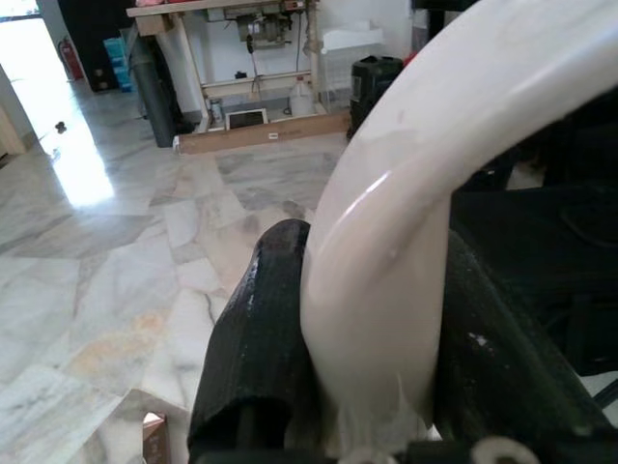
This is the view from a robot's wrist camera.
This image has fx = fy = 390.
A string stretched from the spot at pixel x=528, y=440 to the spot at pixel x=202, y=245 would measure 1299 mm.
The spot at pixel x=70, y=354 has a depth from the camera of 963 mm.
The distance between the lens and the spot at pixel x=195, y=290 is 1114 mm.
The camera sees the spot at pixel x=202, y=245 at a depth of 1301 mm.
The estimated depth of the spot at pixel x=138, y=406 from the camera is 826 mm.
